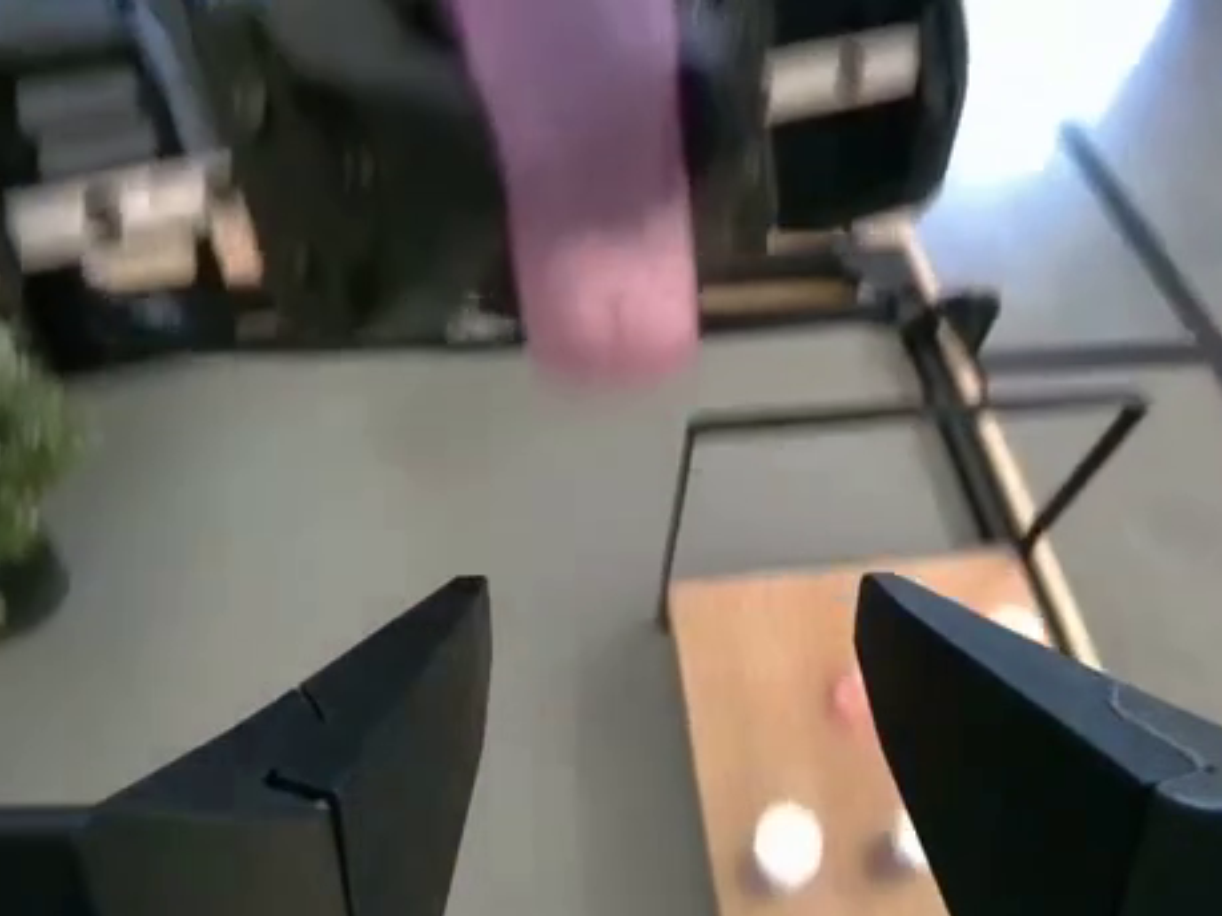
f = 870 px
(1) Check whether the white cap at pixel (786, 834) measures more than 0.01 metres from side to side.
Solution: Yes
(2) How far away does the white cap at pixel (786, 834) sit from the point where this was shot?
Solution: 0.336 metres
